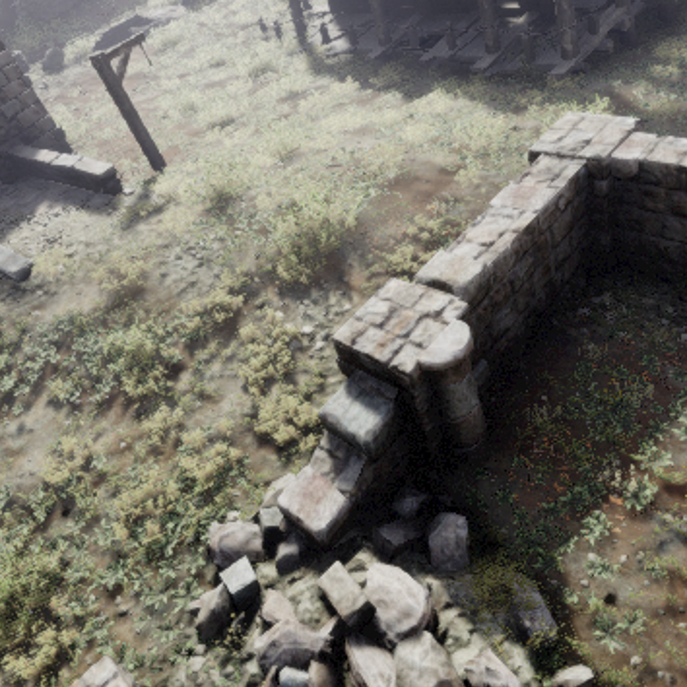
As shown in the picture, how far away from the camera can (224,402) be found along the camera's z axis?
33.6 feet

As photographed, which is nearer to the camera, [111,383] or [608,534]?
[608,534]

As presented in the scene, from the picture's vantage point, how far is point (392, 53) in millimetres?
19121

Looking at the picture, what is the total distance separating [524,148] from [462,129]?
1.69 metres

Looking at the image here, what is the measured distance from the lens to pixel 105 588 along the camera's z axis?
838 cm

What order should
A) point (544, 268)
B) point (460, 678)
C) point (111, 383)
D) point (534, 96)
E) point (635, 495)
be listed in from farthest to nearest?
point (534, 96), point (111, 383), point (544, 268), point (635, 495), point (460, 678)

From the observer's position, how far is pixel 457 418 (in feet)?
26.4

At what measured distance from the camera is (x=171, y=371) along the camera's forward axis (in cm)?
1089

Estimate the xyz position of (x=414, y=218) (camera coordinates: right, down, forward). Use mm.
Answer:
(1416, -2542, 12091)

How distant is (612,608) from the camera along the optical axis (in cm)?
698

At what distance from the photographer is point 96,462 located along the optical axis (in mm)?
9742

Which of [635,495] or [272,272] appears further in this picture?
[272,272]

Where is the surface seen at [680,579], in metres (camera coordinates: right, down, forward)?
(3.58, 2.43, 7.04)

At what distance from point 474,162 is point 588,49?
535 centimetres

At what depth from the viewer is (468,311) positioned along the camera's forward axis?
7781 millimetres

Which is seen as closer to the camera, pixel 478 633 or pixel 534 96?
pixel 478 633

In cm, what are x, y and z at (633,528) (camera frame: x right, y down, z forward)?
(334, 206, 752)

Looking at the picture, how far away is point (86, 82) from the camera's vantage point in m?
23.6

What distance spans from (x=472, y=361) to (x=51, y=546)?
20.4 ft

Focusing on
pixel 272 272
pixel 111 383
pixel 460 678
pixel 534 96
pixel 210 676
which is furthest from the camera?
pixel 534 96

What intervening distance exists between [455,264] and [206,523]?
474 cm

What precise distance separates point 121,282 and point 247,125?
8305 millimetres

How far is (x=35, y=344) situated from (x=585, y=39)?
14870 mm
